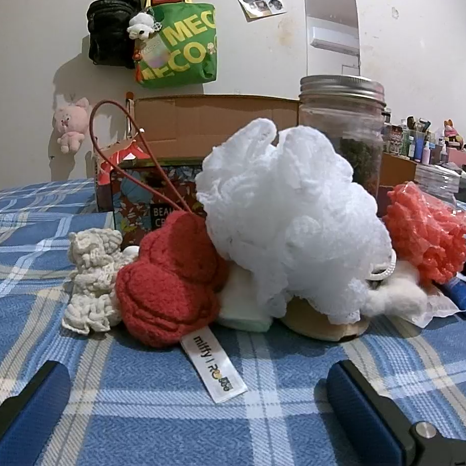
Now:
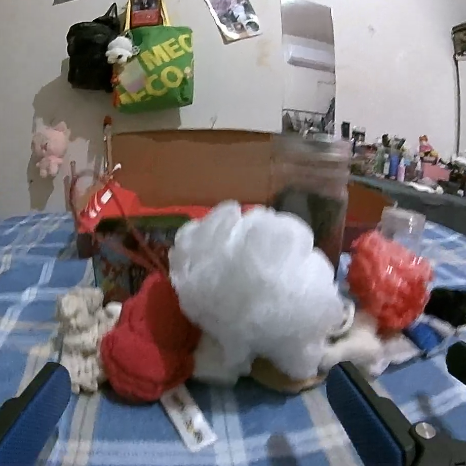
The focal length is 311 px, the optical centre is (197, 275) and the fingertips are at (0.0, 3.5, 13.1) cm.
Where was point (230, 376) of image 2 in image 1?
[262, 317]
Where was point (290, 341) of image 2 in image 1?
[333, 274]
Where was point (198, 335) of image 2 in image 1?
[227, 272]
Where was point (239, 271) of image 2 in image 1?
[277, 183]
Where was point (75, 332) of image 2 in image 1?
[88, 269]
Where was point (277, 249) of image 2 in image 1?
[317, 163]
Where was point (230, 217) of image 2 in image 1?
[265, 132]
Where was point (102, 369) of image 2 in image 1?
[116, 308]
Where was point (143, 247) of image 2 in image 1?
[167, 183]
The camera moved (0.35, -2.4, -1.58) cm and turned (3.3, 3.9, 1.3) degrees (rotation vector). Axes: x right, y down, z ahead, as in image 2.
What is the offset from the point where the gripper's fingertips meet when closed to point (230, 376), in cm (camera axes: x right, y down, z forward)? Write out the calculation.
Match in image 1: (262, 317)
Lens distortion: too large to triangulate
Depth ≈ 15.0 cm
Right of the camera ≈ 1.6 cm
Down from the camera ≈ 5.1 cm
Offset = (right, down, depth) - fingertips = (1.6, 5.1, 15.0) - (0.0, 3.5, 13.1) = (1.6, 1.6, 1.9) cm
If I closed now, would that point be between the fingertips? no
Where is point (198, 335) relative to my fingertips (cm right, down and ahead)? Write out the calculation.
Match in image 1: (227, 272)
Lens distortion: small
Without the rotation = (227, 272) rotated by (-3.3, -3.9, -1.3) degrees = (206, 289)
Disparity in y = 289 - 335 = -46 px
Pixels from centre = 289 - 275 = 14 px
Depth = (focal length · move down - pixels from centre · move ahead) / disparity = (311 · (-2.4) - 14 · (-1.58)) / (-46) = (-746.4 - (-22.12)) / (-46) = -724.28 / (-46) = 15.7 cm
Right of the camera = (x - centre x) · depth / focal length = (198 - 197) · 15.7 / 311 = 0.1 cm
Down from the camera = (y - centre y) · depth / focal length = (335 - 275) · 15.7 / 311 = 3.0 cm
Offset = (right, down, depth) - fingertips = (0.1, 3.0, 15.7) - (0.0, 3.5, 13.1) = (0.1, -0.5, 2.6) cm
If I closed now, would that point be between the fingertips? no
